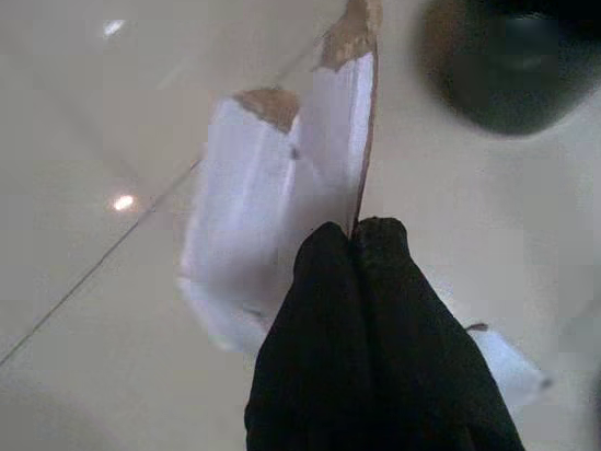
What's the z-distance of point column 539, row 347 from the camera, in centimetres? Around 55.0 cm.
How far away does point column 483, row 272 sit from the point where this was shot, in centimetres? Approximately 57.1 cm.
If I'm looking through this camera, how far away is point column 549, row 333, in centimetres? Somewhere near 55.1 cm.
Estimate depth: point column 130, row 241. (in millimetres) Approximately 650 mm.
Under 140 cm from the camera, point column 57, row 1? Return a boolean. true
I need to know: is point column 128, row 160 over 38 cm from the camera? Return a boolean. true
